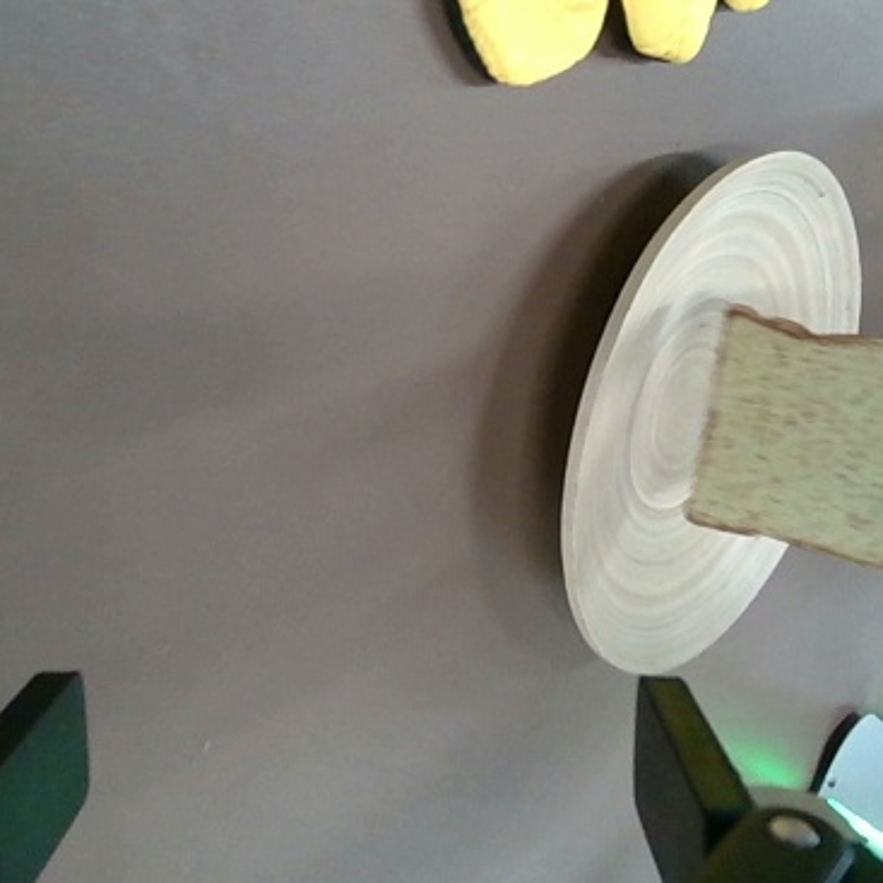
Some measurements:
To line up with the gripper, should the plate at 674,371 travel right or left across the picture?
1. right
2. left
2
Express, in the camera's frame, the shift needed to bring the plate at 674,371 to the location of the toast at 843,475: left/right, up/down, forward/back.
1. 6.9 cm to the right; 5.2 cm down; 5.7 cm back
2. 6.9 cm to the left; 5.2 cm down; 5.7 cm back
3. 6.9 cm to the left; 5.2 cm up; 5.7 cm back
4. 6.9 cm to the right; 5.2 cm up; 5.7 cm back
1
